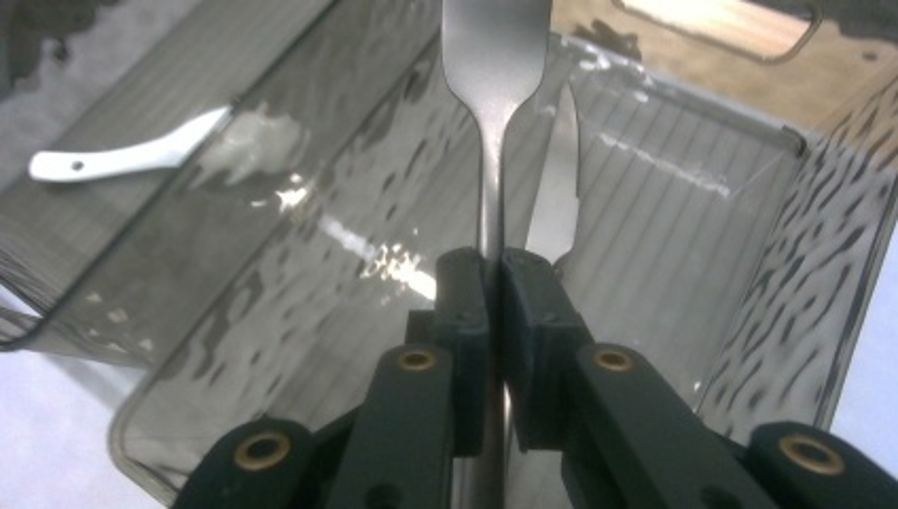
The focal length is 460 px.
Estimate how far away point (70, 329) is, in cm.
13.9
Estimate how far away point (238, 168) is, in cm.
16.8
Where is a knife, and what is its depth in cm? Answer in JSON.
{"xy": [555, 206], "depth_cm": 21.9}
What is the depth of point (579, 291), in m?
0.203
